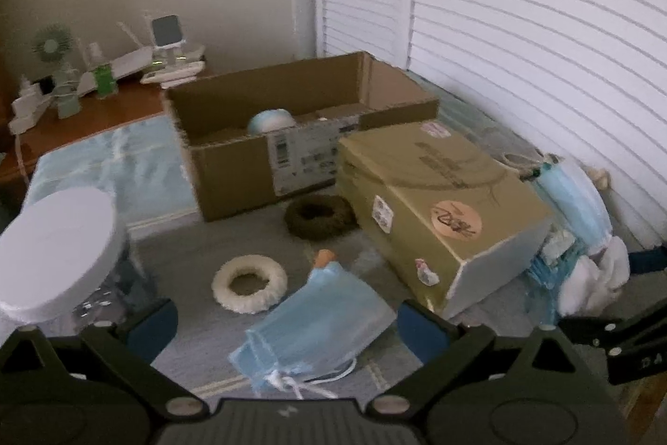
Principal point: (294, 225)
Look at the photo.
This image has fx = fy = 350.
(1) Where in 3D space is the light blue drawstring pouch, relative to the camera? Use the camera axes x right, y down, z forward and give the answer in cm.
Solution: [1.5, 5.3, 16.6]
